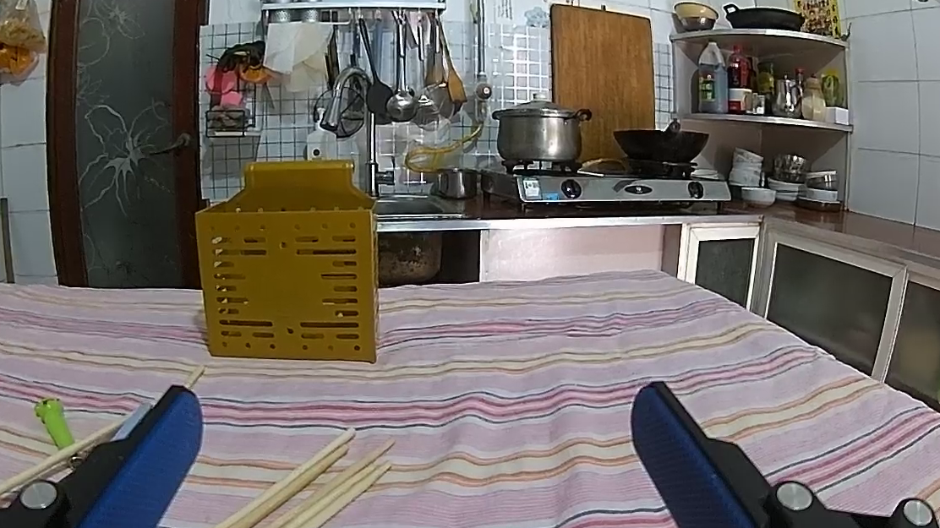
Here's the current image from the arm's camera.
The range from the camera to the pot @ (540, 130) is 1.37 m.
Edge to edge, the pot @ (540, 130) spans 0.23 m.
